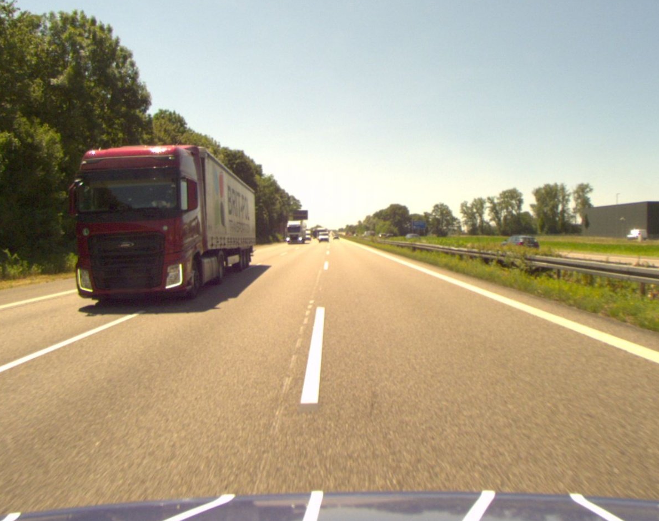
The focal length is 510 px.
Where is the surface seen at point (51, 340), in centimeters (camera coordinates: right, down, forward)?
(-465, 132, 837)

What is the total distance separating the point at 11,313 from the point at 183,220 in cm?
457

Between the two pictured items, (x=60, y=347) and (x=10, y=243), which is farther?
(x=10, y=243)

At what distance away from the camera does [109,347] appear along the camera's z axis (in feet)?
25.6

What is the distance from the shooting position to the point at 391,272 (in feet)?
65.4

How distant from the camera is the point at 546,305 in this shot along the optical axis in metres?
10.8

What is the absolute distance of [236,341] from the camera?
8.00 metres

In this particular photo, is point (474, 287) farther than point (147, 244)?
Yes

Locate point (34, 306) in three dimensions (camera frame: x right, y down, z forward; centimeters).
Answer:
(-738, 114, 1247)

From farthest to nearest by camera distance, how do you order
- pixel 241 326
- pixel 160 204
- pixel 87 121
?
1. pixel 87 121
2. pixel 160 204
3. pixel 241 326

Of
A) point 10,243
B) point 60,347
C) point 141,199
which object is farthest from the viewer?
point 10,243

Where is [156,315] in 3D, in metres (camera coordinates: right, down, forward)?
(-3.75, 1.16, 10.85)

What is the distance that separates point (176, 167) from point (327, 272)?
399 inches

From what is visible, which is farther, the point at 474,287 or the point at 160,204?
the point at 474,287

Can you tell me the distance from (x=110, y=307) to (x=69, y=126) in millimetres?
23148

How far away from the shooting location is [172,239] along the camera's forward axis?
11239mm

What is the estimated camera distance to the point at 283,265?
26.4 metres

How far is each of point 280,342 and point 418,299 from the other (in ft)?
16.9

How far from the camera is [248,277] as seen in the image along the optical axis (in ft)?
63.4

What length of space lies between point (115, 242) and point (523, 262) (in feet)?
39.9

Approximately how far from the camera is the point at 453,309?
10375 mm

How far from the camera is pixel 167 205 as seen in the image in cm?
1217

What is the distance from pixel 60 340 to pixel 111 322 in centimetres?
150
